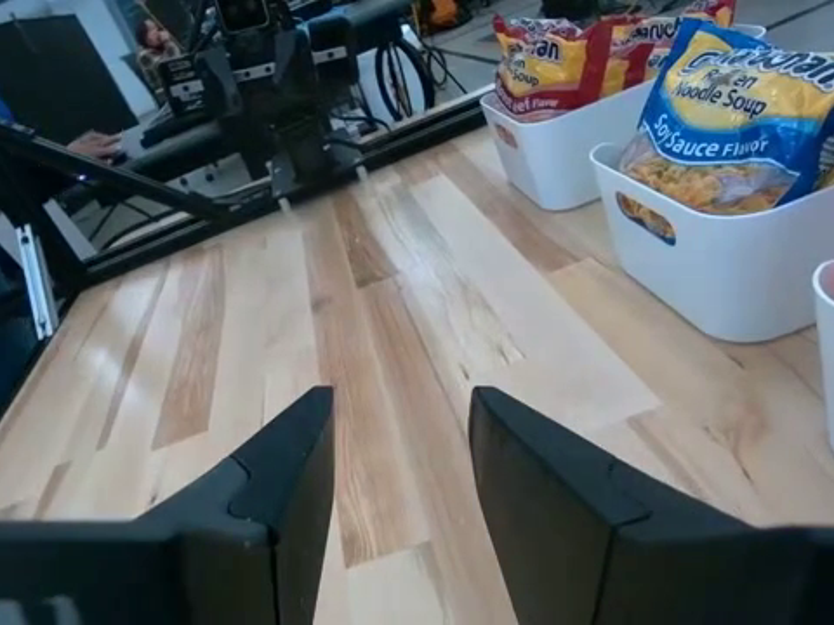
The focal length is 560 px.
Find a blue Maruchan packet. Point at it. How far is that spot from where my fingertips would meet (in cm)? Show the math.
Where the fingertips would meet: at (406, 411), depth ≈ 10.9 cm
Blue Maruchan packet: at (754, 113), depth ≈ 25.0 cm
Forward = object depth − fingertip depth = 25.0 − 10.9 = 14.1 cm
Right of the fingertips ≈ 17.1 cm
Down from the fingertips ≈ -11.0 cm
Straight-line distance = √(forward² + right² + down²) = √(14.1² + 17.1² + (-11.0)²) = 24.7 cm
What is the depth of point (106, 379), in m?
0.491
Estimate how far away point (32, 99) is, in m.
2.813
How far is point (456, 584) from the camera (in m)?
0.239
